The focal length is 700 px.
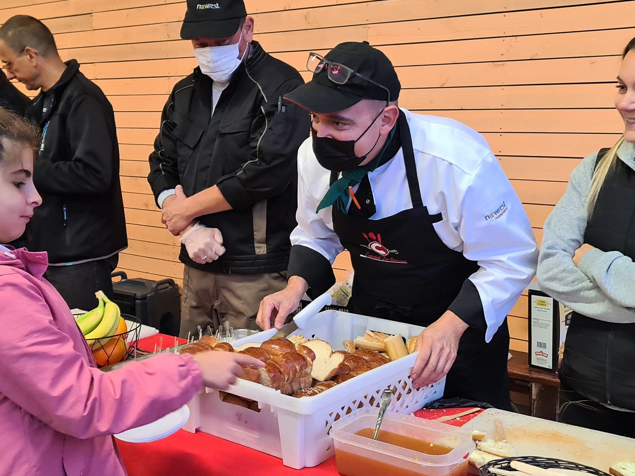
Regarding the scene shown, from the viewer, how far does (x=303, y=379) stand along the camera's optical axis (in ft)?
5.54

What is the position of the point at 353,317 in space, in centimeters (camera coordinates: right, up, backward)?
(11, -25, -222)

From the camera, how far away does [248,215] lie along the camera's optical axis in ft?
10.2

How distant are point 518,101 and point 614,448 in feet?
8.23

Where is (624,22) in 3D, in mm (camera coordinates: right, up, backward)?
(1473, 1037, -3394)

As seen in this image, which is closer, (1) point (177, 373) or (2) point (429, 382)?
(1) point (177, 373)

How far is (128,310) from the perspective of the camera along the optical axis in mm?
4746

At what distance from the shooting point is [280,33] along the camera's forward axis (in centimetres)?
469

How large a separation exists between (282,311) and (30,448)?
3.08ft

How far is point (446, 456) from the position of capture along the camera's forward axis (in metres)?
1.40

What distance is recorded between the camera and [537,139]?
374 centimetres

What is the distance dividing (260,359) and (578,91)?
8.68ft

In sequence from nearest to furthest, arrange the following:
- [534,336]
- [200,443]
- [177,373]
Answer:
[177,373], [200,443], [534,336]

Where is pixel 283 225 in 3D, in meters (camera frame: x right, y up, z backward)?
(-0.15, 0.06, -3.16)

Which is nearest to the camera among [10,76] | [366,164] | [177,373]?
[177,373]

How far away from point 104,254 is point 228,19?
1.36m

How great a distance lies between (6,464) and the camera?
1344 millimetres

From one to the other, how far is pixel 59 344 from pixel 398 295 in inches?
46.3

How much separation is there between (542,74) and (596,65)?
0.89ft

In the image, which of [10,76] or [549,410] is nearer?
[549,410]

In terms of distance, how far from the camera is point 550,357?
357cm

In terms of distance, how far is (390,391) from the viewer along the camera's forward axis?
170cm
